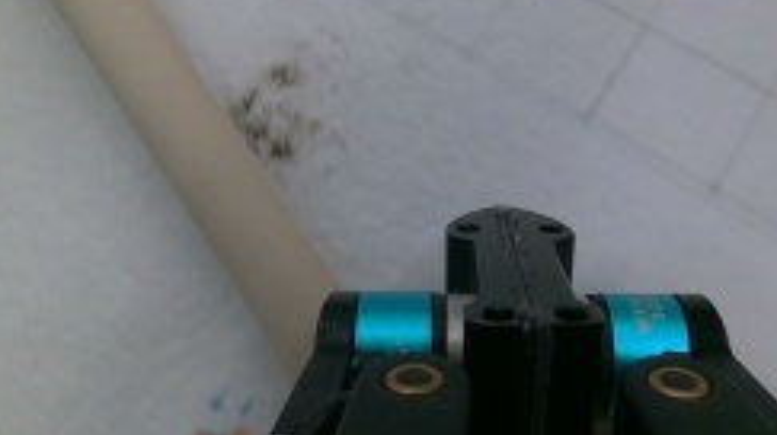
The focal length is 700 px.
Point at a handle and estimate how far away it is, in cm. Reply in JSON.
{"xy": [142, 59], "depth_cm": 12.3}
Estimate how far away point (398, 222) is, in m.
0.118
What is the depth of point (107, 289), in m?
0.119
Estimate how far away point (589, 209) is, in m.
0.116
